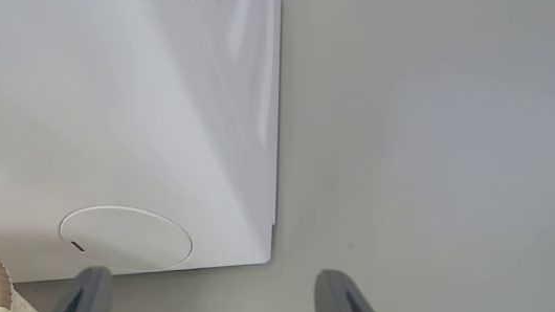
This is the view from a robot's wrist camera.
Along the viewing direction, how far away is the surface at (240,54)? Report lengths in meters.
0.376 meters
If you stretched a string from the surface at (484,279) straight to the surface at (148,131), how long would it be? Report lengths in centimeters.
26.7 centimeters
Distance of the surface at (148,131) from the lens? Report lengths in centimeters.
28.9 centimeters
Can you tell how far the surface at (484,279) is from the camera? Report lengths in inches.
15.5 inches
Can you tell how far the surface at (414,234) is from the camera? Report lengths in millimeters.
429 millimeters
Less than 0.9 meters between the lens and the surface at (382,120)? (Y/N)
Y
